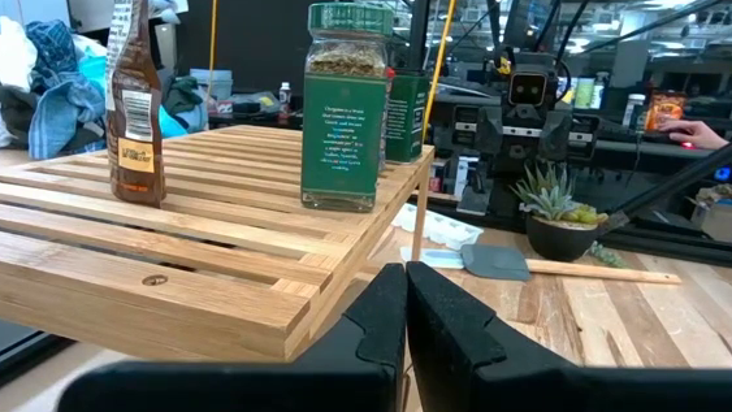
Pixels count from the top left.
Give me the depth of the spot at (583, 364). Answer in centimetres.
around 41.2 cm
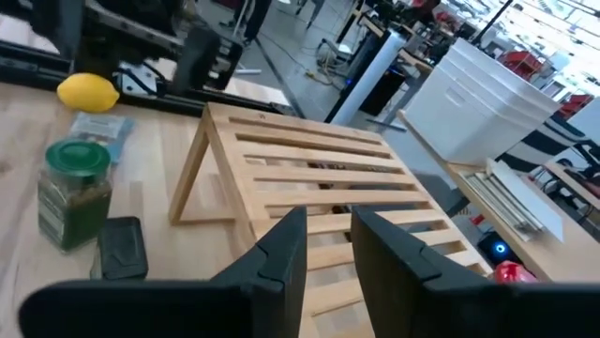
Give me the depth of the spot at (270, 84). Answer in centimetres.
around 282.7 cm
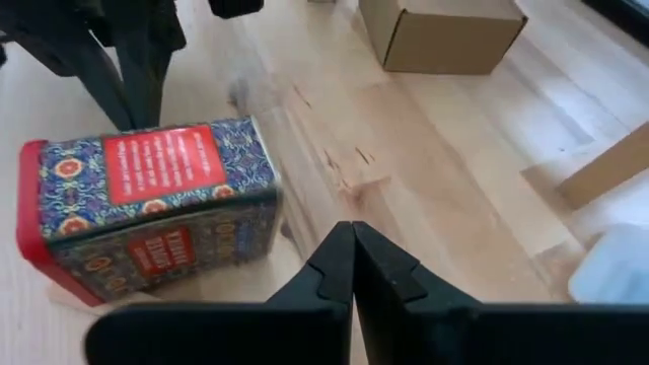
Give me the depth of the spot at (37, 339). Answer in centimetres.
around 14.2 cm
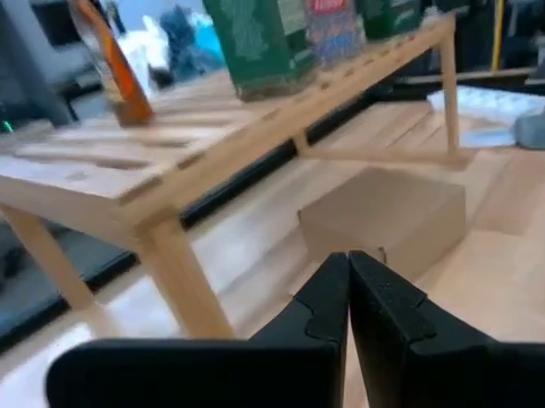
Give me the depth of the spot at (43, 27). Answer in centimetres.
around 330.2 cm
